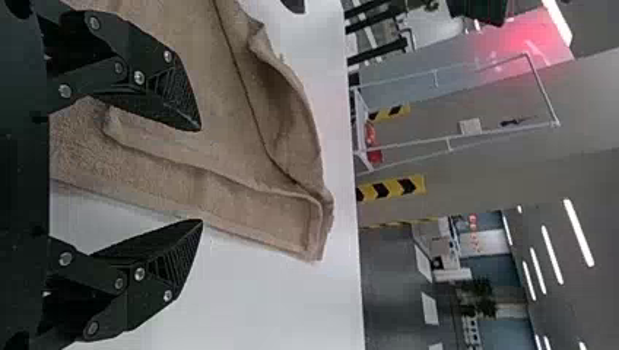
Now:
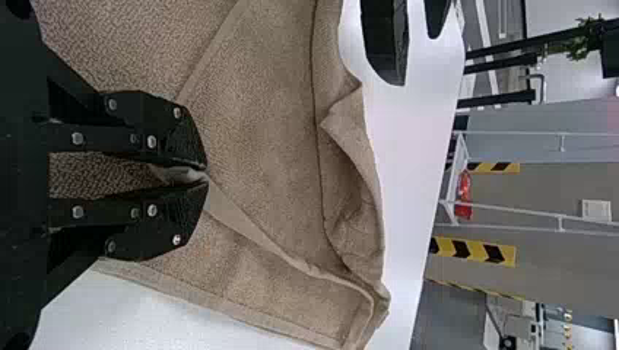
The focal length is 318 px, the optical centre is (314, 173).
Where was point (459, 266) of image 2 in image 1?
[383, 205]
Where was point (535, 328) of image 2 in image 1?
[452, 244]
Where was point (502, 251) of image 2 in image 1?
[413, 181]
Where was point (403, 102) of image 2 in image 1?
[302, 49]
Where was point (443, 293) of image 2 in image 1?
[377, 238]
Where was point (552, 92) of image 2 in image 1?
[419, 40]
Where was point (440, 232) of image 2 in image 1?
[361, 181]
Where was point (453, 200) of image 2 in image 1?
[364, 148]
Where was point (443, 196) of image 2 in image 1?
[355, 147]
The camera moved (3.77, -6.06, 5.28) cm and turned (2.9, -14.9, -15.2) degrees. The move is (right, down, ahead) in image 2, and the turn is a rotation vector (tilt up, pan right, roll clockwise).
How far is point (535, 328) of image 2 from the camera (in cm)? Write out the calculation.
In image 1: (452, 244)
Lens distortion: small
With the camera's turn undone = (452, 244) rotated by (-2.9, 14.9, 15.2) degrees = (536, 326)
Shift in y = 326 - 328 = -2 px, too small to triangulate
Estimated depth ~ 696.3 cm
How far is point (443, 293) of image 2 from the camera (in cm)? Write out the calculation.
In image 1: (377, 238)
Lens distortion: small
With the camera's turn undone = (377, 238) rotated by (-2.9, 14.9, 15.2) degrees = (446, 288)
Shift in y = 288 - 293 = -5 px, too small to triangulate
Estimated depth ~ 356.5 cm
